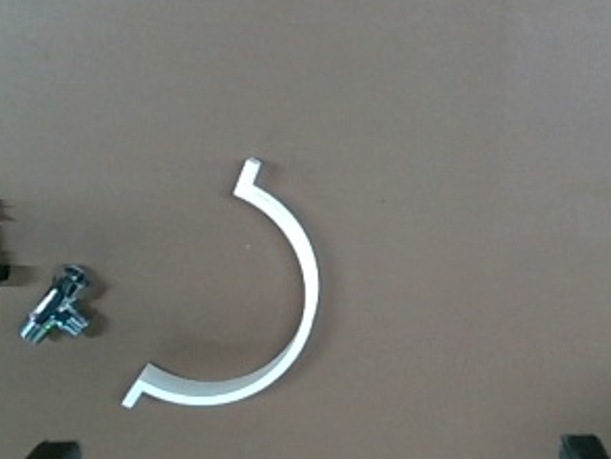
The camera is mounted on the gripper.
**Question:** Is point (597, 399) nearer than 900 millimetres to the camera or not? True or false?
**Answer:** True.

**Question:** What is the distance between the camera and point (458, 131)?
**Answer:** 551 millimetres.

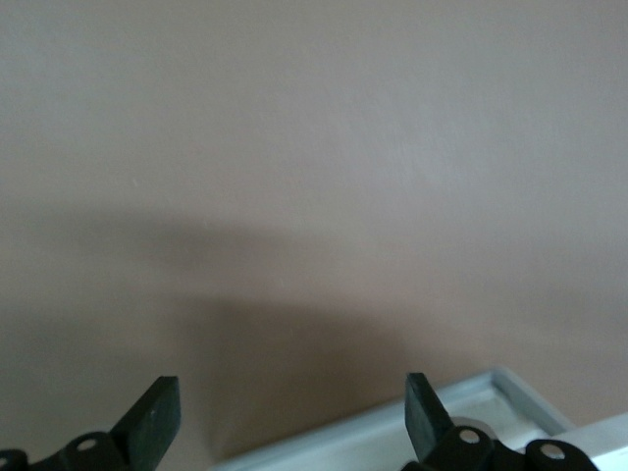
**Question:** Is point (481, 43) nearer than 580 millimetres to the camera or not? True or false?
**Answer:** True.

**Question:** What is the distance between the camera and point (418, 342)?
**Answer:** 335 millimetres.

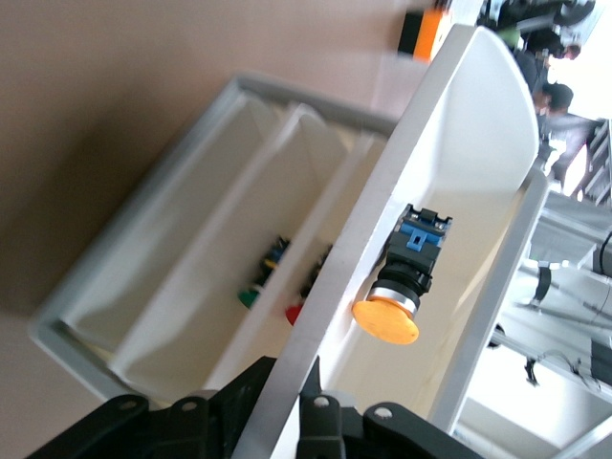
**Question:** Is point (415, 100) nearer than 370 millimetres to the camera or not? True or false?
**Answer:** True.

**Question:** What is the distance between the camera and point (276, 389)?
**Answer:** 128 millimetres.

